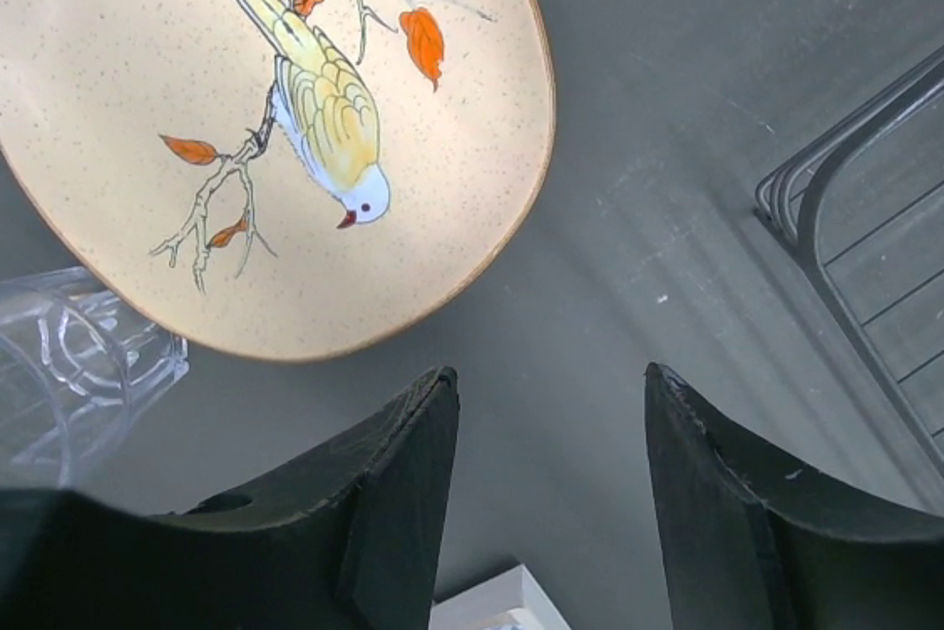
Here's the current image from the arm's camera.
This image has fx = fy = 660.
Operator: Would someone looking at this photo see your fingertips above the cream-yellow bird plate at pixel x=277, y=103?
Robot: no
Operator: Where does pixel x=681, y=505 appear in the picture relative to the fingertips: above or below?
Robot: below
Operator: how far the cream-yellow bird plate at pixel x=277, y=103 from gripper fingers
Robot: 0.171 m
